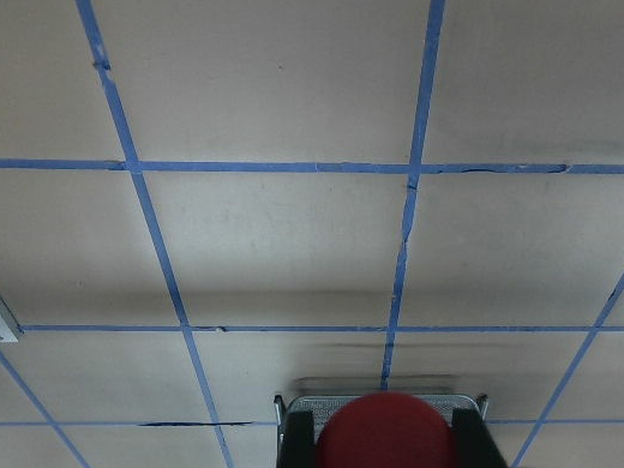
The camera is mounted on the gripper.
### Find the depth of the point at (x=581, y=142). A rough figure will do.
Approx. 45 cm.

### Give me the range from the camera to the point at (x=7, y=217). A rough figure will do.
Approx. 53 cm.

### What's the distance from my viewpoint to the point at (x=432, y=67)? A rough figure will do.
Approx. 41 cm.

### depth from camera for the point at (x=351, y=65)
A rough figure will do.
Approx. 41 cm.

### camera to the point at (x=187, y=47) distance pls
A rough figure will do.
Approx. 40 cm.

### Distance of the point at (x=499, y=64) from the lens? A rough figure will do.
Approx. 40 cm.

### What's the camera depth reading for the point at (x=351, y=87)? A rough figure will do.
Approx. 42 cm.

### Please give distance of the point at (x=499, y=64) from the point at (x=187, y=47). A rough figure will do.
Approx. 23 cm.

